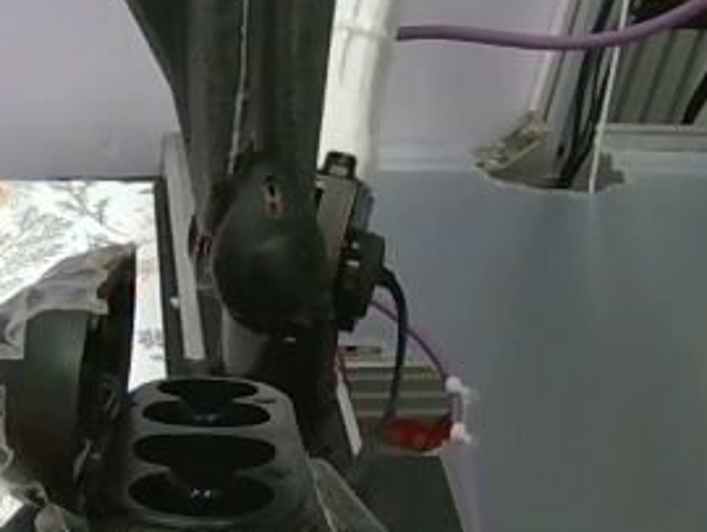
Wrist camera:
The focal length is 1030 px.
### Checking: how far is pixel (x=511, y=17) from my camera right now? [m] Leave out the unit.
0.777

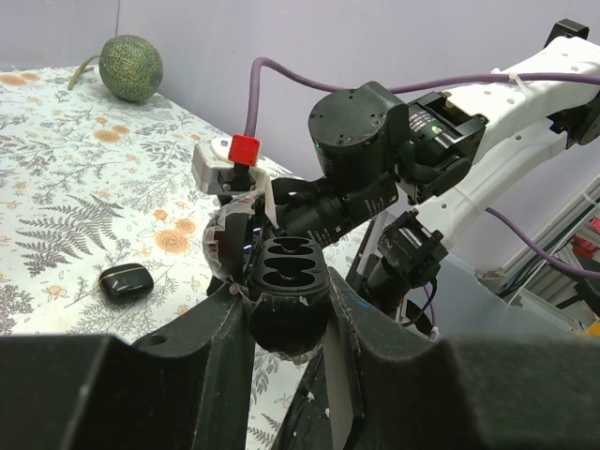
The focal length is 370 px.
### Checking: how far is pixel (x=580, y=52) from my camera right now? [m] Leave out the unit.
0.365

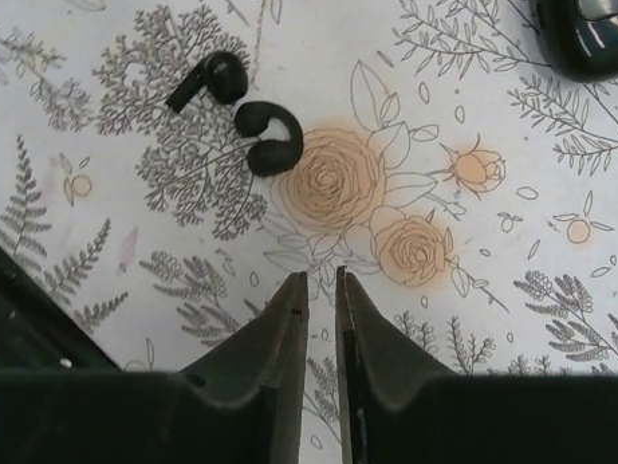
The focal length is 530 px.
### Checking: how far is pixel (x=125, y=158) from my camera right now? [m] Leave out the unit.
0.193

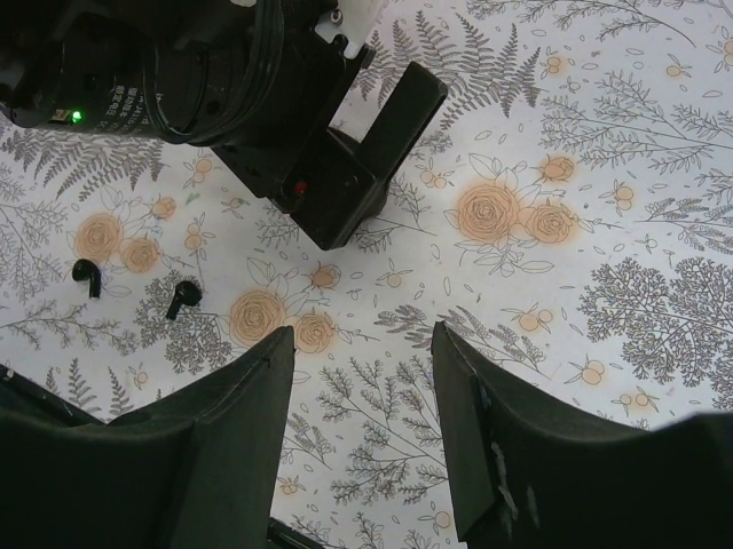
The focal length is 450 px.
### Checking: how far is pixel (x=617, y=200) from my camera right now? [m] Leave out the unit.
0.290

